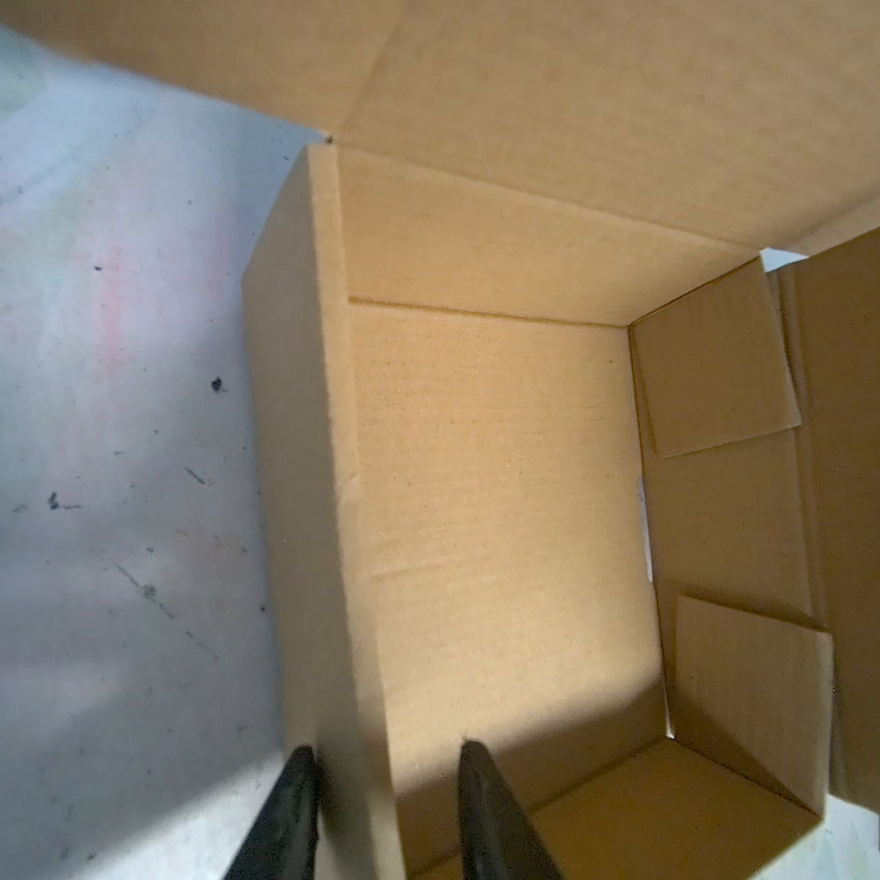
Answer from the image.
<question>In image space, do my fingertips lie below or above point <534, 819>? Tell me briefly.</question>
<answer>In the image, the fingertips are above point <534, 819>.</answer>
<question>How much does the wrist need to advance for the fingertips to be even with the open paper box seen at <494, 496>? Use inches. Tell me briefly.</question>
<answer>About 3.0 inches, forward only.</answer>
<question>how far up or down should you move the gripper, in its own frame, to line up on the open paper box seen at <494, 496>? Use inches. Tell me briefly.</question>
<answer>I'd say 0.4 inches up.</answer>
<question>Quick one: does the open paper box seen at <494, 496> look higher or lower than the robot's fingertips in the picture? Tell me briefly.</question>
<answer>In the picture, the open paper box seen at <494, 496> appears higher than the robot's fingertips.</answer>
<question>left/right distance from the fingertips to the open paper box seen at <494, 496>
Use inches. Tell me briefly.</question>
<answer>It comes to 1.3 inches right.</answer>
